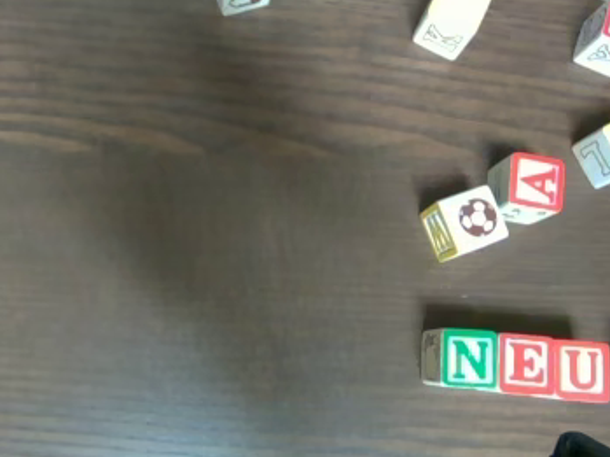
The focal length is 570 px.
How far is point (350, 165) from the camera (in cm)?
33.2
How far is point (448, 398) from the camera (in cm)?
31.3
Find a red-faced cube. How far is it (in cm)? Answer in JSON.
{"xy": [528, 175], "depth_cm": 30.6}
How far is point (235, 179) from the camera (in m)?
0.326
